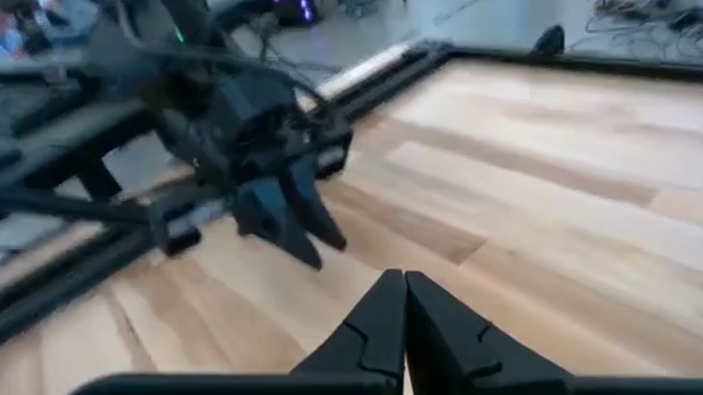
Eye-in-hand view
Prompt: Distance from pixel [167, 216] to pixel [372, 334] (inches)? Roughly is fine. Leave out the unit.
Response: 10

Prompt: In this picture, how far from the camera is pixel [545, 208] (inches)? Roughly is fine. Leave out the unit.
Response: 14

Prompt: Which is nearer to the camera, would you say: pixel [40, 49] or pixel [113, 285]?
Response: pixel [113, 285]

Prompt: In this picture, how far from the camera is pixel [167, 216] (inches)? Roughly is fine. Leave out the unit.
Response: 11

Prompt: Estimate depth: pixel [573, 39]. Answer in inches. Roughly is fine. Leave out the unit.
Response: 111

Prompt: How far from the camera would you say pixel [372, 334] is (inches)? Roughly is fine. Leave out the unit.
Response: 3

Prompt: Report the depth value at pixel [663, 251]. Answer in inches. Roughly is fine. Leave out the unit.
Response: 12

